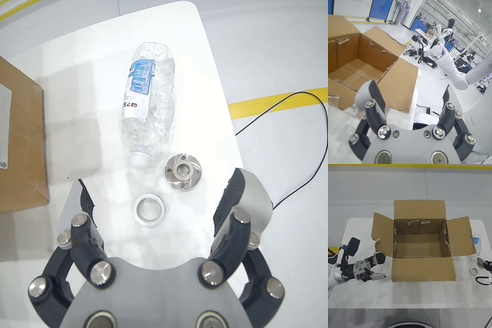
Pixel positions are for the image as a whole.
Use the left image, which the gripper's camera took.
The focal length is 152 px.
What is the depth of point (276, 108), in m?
0.858
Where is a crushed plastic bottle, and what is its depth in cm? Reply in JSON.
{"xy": [149, 103], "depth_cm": 21.5}
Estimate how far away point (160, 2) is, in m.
1.041
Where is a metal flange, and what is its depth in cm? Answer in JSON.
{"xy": [183, 171], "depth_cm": 24.0}
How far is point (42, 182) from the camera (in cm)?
25.4
